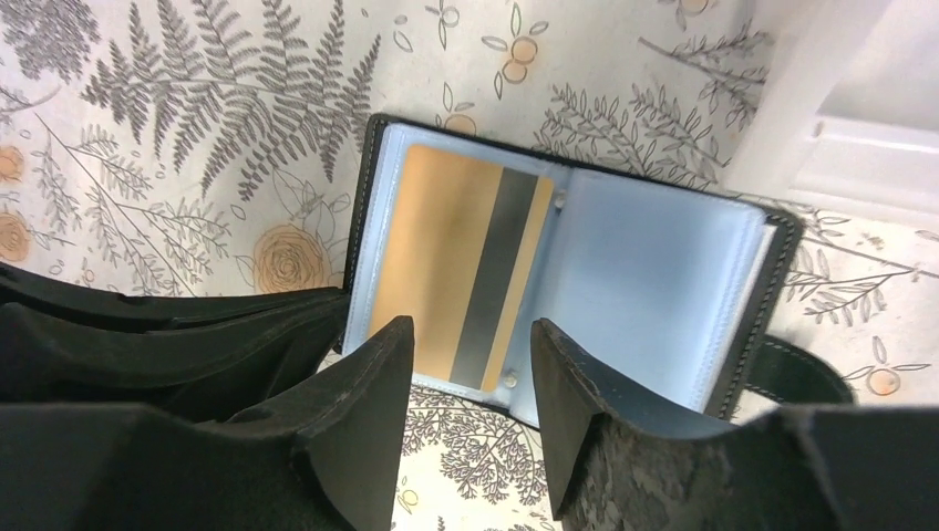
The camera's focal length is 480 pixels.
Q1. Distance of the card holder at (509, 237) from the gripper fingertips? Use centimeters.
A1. 4.4 centimeters.

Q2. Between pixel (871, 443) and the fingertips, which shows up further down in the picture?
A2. Pixel (871, 443).

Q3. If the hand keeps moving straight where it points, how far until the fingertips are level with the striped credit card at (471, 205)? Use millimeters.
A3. 52 millimeters.

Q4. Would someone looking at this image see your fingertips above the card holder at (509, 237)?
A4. No.

